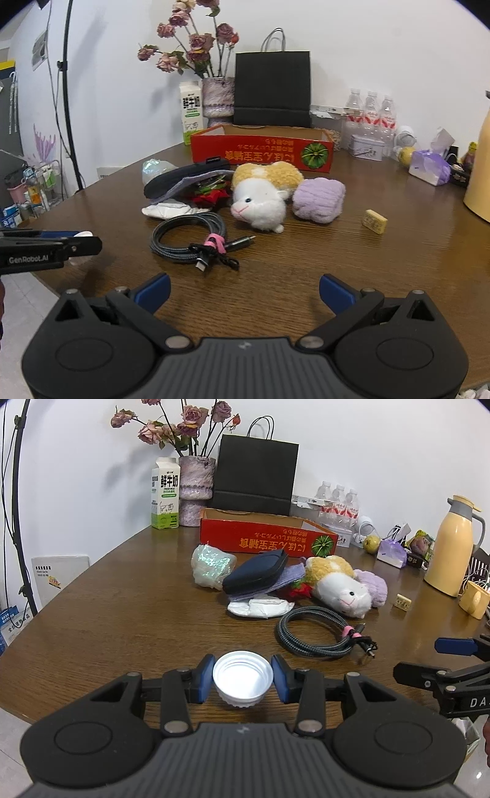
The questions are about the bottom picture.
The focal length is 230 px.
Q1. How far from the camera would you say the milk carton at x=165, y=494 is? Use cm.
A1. About 62.6cm from the camera.

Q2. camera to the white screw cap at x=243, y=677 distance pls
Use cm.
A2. 14.5cm or so.

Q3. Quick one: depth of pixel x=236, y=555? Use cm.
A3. Pixel x=236, y=555 sits about 48.9cm away.

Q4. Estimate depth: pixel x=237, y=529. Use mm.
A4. Pixel x=237, y=529 sits about 475mm away.

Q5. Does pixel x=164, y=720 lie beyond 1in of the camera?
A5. Yes

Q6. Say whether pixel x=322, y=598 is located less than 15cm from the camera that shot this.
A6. No

